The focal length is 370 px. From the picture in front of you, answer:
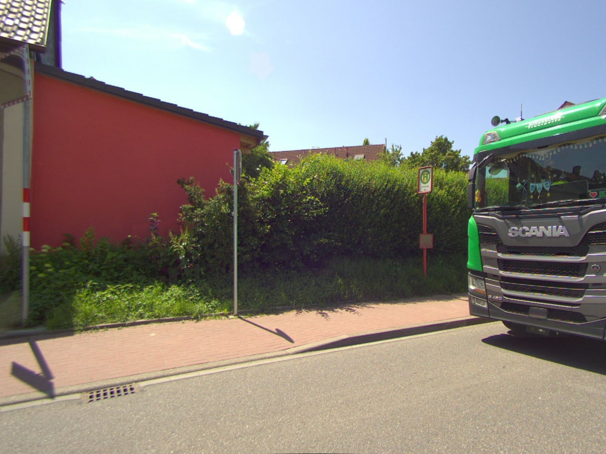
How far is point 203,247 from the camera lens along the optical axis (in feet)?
24.0

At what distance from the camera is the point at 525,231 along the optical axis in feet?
17.4

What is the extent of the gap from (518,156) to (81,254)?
756 cm

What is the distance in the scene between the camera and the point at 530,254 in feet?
17.0

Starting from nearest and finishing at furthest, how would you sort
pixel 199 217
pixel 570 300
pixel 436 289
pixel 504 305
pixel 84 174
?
1. pixel 570 300
2. pixel 504 305
3. pixel 199 217
4. pixel 84 174
5. pixel 436 289

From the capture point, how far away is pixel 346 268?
8328 millimetres

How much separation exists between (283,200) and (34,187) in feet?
16.2

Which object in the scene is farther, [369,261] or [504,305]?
[369,261]

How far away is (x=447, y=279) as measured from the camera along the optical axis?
30.4ft

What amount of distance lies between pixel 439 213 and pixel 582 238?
5663 mm

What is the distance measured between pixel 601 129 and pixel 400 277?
4.98 m

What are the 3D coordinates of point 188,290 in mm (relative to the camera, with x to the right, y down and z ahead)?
(-2078, 1115, 6859)

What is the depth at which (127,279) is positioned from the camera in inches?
278

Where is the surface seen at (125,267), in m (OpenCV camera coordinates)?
(-3.28, 0.72, 7.02)

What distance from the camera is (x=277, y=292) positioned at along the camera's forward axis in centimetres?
733

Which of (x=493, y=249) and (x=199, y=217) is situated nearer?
(x=493, y=249)

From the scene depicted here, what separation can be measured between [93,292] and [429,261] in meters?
7.79

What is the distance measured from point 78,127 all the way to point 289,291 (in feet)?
18.1

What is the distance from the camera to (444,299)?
26.1 feet

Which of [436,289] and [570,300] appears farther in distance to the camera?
[436,289]

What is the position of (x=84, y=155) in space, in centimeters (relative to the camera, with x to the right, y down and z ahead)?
(-462, -145, 809)

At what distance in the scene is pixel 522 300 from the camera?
5309mm

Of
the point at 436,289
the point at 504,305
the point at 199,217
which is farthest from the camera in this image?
the point at 436,289
